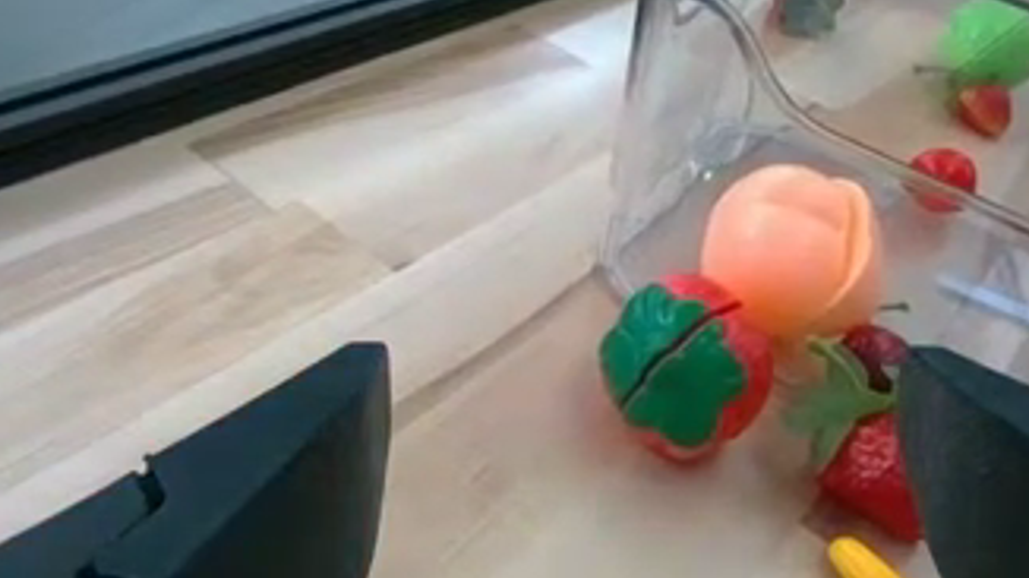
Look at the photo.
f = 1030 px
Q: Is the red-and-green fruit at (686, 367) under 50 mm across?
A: yes
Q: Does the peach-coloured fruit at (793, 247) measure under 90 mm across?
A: yes
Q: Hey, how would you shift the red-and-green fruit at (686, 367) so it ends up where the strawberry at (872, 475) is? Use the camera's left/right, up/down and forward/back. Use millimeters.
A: 52 mm to the right, then 31 mm down, then 11 mm forward
